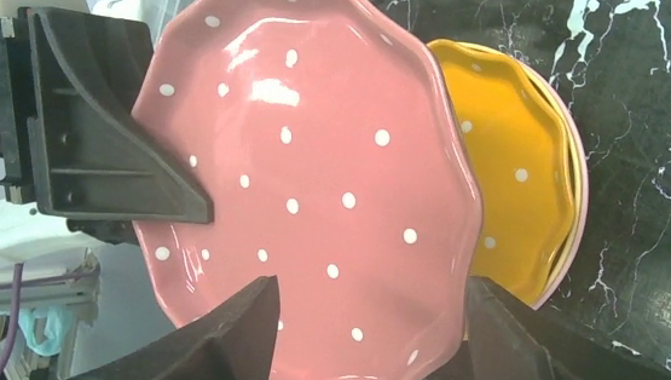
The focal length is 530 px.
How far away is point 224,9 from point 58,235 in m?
0.34

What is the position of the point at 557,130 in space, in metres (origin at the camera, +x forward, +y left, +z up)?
(0.290, -0.127, 0.034)

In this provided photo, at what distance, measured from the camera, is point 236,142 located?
0.840 feet

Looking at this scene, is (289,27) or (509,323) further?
(289,27)

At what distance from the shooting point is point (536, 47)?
34.4 cm

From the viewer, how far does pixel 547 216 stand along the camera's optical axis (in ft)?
1.00

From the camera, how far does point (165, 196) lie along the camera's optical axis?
10.68 inches

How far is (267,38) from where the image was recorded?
0.769ft

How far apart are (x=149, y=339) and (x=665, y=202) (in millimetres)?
632

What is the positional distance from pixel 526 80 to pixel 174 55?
0.631 ft

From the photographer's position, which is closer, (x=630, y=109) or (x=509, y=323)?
(x=509, y=323)

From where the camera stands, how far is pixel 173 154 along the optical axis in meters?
0.28

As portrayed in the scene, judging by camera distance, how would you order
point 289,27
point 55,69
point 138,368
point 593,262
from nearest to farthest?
point 138,368 < point 289,27 < point 55,69 < point 593,262

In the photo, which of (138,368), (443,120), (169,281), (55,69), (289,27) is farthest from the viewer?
(169,281)

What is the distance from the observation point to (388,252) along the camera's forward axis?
0.676ft

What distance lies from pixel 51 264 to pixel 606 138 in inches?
31.00

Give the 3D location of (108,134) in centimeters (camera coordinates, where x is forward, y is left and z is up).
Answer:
(27.1, 11.2, 2.7)

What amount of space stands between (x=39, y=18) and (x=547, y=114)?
0.26 metres

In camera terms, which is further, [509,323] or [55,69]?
[55,69]

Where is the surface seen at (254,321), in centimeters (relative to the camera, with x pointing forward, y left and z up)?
(12.3, 1.9, -3.1)

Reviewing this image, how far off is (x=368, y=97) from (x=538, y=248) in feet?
0.54

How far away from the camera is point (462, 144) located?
0.17 meters

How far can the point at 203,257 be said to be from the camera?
280 millimetres
